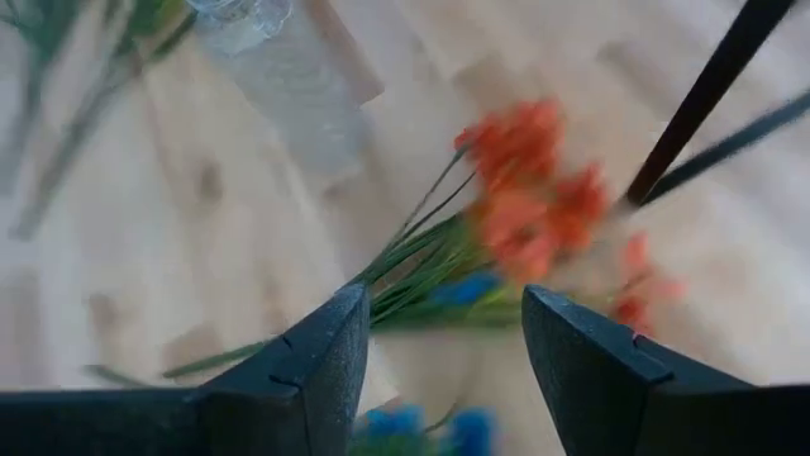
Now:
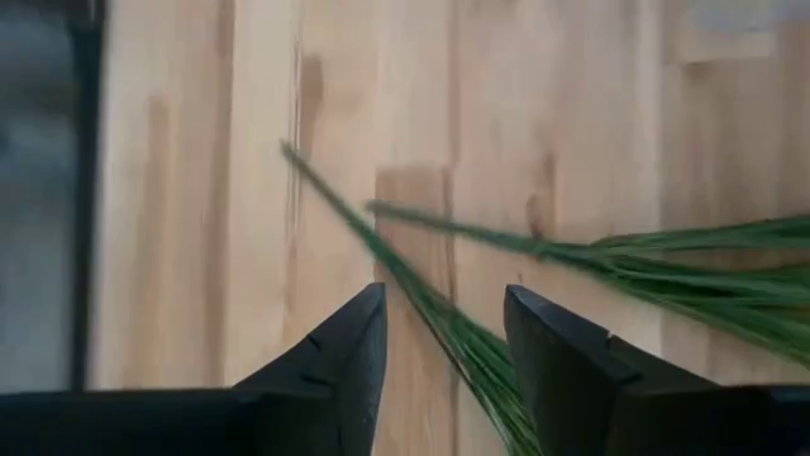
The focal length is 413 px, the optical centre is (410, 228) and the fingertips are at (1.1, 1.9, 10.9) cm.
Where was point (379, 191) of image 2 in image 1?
[167, 362]
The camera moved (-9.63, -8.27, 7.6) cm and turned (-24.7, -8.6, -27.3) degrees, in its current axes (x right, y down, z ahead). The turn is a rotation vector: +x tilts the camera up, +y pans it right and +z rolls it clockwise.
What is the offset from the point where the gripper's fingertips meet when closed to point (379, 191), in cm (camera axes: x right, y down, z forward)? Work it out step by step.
Match in image 1: (167, 362)
Lens distortion: small
Corrected for the turn = (167, 362) rotated by (24.7, 8.6, 27.3) degrees = (250, 79)
Parallax in x = 250 - 379 = -129 px
Pixels from centre = 250 - 410 = -160 px
Depth = (focal length * move right - pixels from centre * move ahead) / parallax = (413 * (-9.63) - (-160) * 7.6) / (-129) = (-3977.19 - (-1216)) / (-129) = -2761.19 / (-129) = 21.4 cm
Right of the camera = (x - centre x) * depth / focal length = (379 - 410) * 21.4 / 413 = -1.6 cm
Down from the camera = (y - centre y) * depth / focal length = (191 - 228) * 21.4 / 413 = -1.9 cm
From the fingertips = (right, down, depth) - fingertips = (-1.6, -1.9, 21.4) - (1.1, 1.9, 10.9) = (-2.7, -3.8, 10.5) cm
Between the fingers? no
